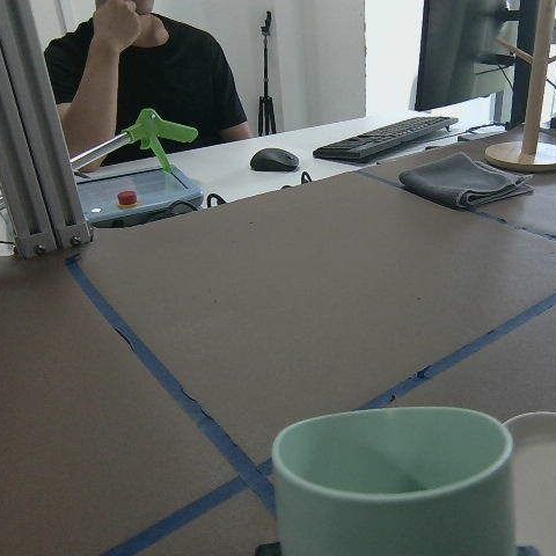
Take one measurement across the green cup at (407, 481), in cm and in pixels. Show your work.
True size ≈ 6.2 cm
Opposite edges: (275, 481), (512, 481)
Apparent size = 512 - 275 = 237 px
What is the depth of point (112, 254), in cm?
53.9
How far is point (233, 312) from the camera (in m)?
0.435
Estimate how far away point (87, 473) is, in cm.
28.8
